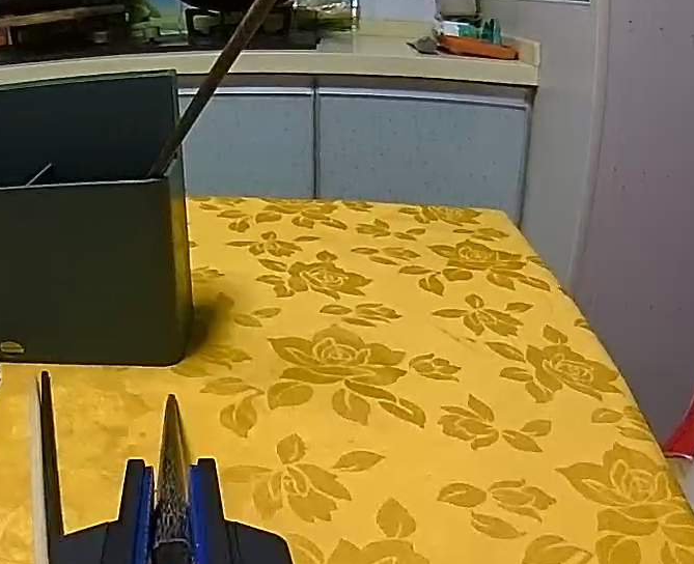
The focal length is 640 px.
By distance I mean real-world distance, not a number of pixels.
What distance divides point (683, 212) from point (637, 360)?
24.9 centimetres

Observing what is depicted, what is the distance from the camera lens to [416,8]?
4.980 ft

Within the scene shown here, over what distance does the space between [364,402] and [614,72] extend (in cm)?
67.1

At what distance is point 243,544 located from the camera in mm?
90

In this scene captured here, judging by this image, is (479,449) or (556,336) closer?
(479,449)

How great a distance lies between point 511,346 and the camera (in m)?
0.410

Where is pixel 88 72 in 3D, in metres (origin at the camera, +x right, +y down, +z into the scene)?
(-0.447, -0.390, 1.048)

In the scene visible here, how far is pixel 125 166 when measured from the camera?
351mm

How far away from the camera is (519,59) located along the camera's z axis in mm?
1114

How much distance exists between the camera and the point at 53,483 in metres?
0.260

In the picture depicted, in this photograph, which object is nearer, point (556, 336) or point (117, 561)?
point (117, 561)

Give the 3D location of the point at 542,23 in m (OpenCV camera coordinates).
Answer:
(0.356, -0.434, 1.003)

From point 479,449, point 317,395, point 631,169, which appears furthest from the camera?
point 631,169

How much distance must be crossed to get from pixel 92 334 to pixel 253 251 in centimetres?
19.6

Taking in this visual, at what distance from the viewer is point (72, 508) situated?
9.92 inches

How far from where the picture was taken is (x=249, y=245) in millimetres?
536

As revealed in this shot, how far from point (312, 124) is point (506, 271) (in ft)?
2.154

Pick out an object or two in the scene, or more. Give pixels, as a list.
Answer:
- dark patterned chopstick [173,477]
